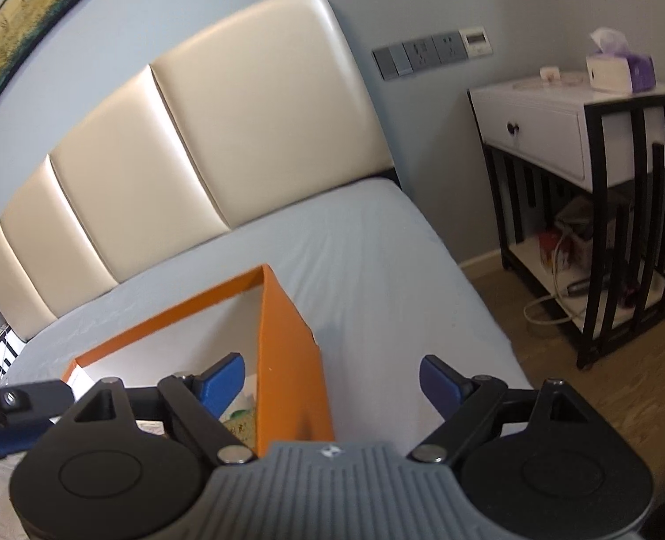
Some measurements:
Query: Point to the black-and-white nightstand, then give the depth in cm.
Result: (595, 128), 34.8 cm
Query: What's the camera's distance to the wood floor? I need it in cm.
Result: About 56.4 cm
